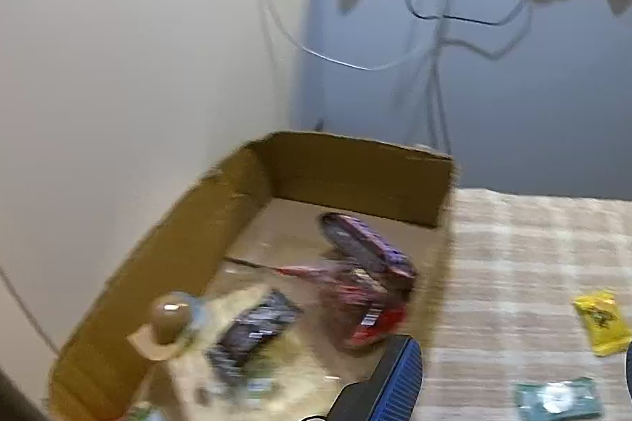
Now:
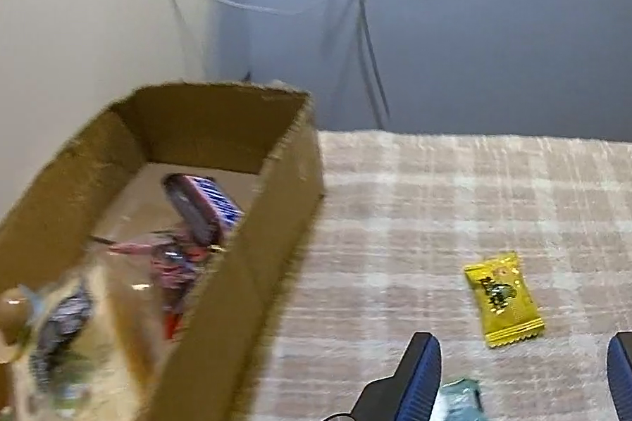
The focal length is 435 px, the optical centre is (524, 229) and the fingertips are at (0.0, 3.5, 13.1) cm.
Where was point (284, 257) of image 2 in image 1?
[429, 287]
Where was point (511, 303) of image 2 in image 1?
[611, 325]
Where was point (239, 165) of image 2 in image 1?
[377, 209]
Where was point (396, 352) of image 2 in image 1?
[530, 359]
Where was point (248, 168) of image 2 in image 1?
[386, 213]
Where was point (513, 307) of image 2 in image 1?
[612, 328]
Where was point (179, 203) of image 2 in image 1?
[336, 237]
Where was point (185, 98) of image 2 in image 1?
[324, 147]
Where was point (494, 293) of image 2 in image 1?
[598, 318]
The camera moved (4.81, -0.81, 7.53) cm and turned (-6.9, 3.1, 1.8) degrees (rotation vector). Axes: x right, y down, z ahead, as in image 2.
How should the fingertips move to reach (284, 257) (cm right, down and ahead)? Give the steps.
Match in image 1: (429, 287)
Lens distortion: too large to triangulate
Estimated depth ~ 18.9 cm
Right of the camera ~ -11.8 cm
Down from the camera ~ 1.4 cm
From the fingertips = (right, down, depth) - fingertips = (-11.8, 1.4, 18.9) - (0.0, 3.5, 13.1) = (-11.8, -2.1, 5.8) cm
Between the fingers? no
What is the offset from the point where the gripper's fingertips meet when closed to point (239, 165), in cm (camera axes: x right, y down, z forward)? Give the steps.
Match in image 1: (377, 209)
Lens distortion: too large to triangulate
Estimated depth ~ 23.1 cm
Right of the camera ~ -18.1 cm
Down from the camera ~ -4.1 cm
From the fingertips = (right, down, depth) - fingertips = (-18.1, -4.1, 23.1) - (0.0, 3.5, 13.1) = (-18.1, -7.6, 10.0) cm
Between the fingers? no
